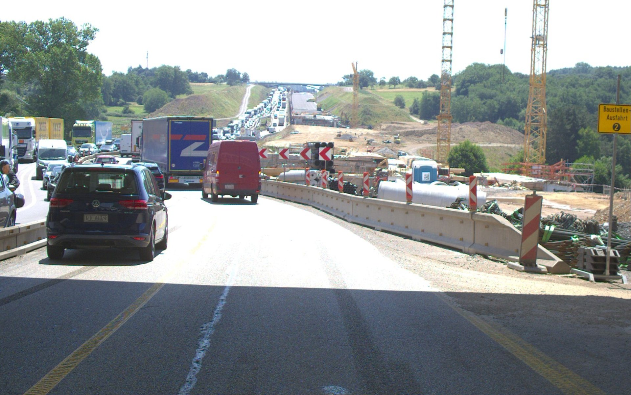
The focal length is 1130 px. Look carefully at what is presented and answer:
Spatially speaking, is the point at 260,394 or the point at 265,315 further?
the point at 265,315

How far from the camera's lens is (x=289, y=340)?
1051 centimetres

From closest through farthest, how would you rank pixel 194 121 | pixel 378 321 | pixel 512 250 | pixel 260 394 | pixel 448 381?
pixel 260 394
pixel 448 381
pixel 378 321
pixel 512 250
pixel 194 121

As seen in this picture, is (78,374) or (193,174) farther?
(193,174)

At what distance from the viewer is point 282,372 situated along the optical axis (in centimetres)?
872

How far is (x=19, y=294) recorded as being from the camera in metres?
13.8

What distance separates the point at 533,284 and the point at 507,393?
823 centimetres

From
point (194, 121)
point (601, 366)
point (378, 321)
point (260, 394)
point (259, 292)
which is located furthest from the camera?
point (194, 121)

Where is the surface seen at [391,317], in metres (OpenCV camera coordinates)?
(0.85, 1.34, 12.33)

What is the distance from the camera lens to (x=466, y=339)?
417 inches

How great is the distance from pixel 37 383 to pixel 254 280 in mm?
8195

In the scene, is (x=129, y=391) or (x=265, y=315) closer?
(x=129, y=391)

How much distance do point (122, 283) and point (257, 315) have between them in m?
3.79

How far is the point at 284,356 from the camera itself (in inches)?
376

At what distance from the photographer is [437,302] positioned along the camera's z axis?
13639 millimetres

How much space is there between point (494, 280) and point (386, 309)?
13.4ft

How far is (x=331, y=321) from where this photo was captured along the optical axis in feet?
38.6

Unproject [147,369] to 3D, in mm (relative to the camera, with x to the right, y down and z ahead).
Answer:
(-1303, 1370, 8839)

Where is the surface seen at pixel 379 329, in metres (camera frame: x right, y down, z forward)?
(0.67, 1.35, 11.30)

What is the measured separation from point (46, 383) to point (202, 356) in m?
1.69

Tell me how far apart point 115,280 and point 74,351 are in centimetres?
642

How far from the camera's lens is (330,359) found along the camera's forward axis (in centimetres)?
937

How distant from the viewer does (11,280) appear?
50.8 feet
